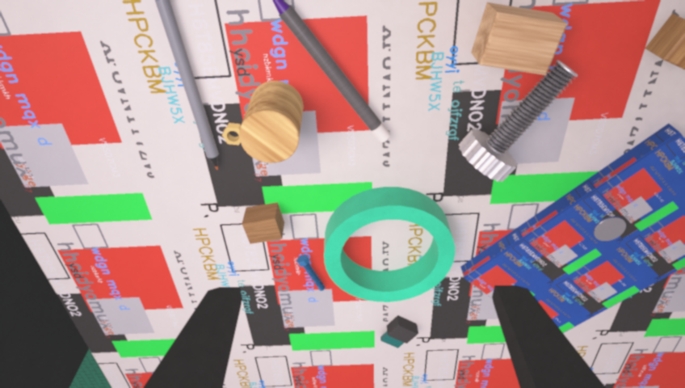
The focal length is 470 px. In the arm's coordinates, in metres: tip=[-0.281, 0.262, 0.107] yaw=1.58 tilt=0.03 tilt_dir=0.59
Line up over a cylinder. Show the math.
Cylinder: pixel (272, 122)
Where the gripper would land: (349, 39)
Error right in the image: about -0.046 m
Error up in the image: about -0.033 m
Image right, in the arm's axes = (cos(yaw), sin(yaw)) = (cos(1.58), sin(1.58)) = (-0.009, 1.000)
Image up, in the arm's axes = (-sin(yaw), cos(yaw)) = (-1.000, -0.009)
Move = error right * image right + error up * image up = -0.046 * (-0.009, 1.000) + (-0.033) * (-1.000, -0.009) = (0.033, -0.046) m
Target = tip + move = (-0.281, 0.262) + (0.033, -0.046) = (-0.248, 0.216) m
Distance to move = sqrt(0.033^2 + (-0.046)^2) = 0.057 m
Lined up before the move (within 0.02 m)? 0.057 >= 0.02, so no
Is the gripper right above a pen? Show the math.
Pen: pixel (331, 69)
Where the gripper would land: (349, 39)
Error right in the image: about -0.012 m
Error up in the image: about -0.015 m
Image right, in the arm's axes = (cos(yaw), sin(yaw)) = (cos(1.58), sin(1.58)) = (-0.009, 1.000)
Image up, in the arm's axes = (-sin(yaw), cos(yaw)) = (-1.000, -0.009)
Move = error right * image right + error up * image up = -0.012 * (-0.009, 1.000) + (-0.015) * (-1.000, -0.009) = (0.015, -0.012) m
Target = tip + move = (-0.281, 0.262) + (0.015, -0.012) = (-0.266, 0.250) m
Distance to move = sqrt(0.015^2 + (-0.012)^2) = 0.019 m
Lined up (within 0.02 m)? 0.019 < 0.02, so yes
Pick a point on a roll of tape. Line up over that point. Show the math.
Roll of tape: pixel (391, 280)
Where the gripper would land: (349, 39)
Error right in the image: about 0.033 m
Error up in the image: about -0.198 m
Image right, in the arm's axes = (cos(yaw), sin(yaw)) = (cos(1.58), sin(1.58)) = (-0.009, 1.000)
Image up, in the arm's axes = (-sin(yaw), cos(yaw)) = (-1.000, -0.009)
Move = error right * image right + error up * image up = 0.033 * (-0.009, 1.000) + (-0.198) * (-1.000, -0.009) = (0.198, 0.035) m
Target = tip + move = (-0.281, 0.262) + (0.198, 0.035) = (-0.083, 0.297) m
Distance to move = sqrt(0.198^2 + 0.035^2) = 0.201 m
Lined up before the move (within 0.02 m)? 0.201 >= 0.02, so no
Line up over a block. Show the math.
Block: pixel (517, 38)
Where the gripper would land: (349, 39)
Error right in the image: about 0.094 m
Error up in the image: about 0.007 m
Image right, in the arm's axes = (cos(yaw), sin(yaw)) = (cos(1.58), sin(1.58)) = (-0.009, 1.000)
Image up, in the arm's axes = (-sin(yaw), cos(yaw)) = (-1.000, -0.009)
Move = error right * image right + error up * image up = 0.094 * (-0.009, 1.000) + 0.007 * (-1.000, -0.009) = (-0.008, 0.094) m
Target = tip + move = (-0.281, 0.262) + (-0.008, 0.094) = (-0.289, 0.356) m
Distance to move = sqrt((-0.008)^2 + 0.094^2) = 0.094 m
Lined up before the move (within 0.02 m)? 0.094 >= 0.02, so no
